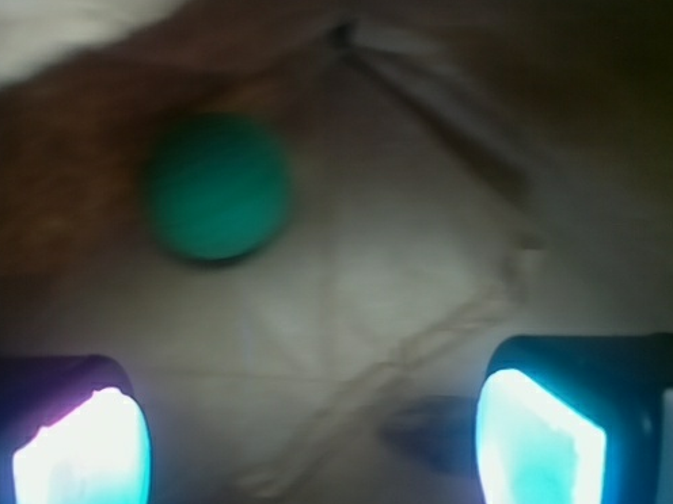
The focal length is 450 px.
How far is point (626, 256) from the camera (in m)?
0.12
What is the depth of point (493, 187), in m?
0.14
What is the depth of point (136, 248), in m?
0.14
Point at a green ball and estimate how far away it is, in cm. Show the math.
Pixel: (215, 187)
Opposite edges: (216, 114), (216, 262)
Span in pixels = 262 - 114 = 148 px
Actual span ~ 4.5 cm
Distance from the camera = focal length * actual span / span in pixels = 450 * 4.5 / 148 = 13.7 cm
